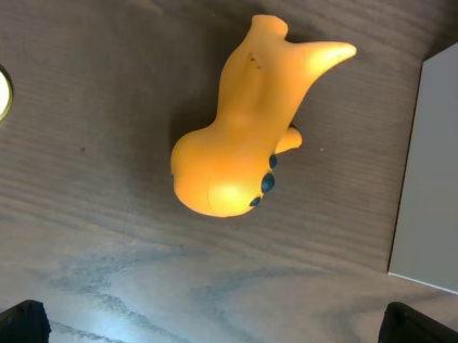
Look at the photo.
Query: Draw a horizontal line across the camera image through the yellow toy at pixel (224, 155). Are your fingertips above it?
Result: no
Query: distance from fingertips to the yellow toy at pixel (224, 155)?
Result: 13.4cm
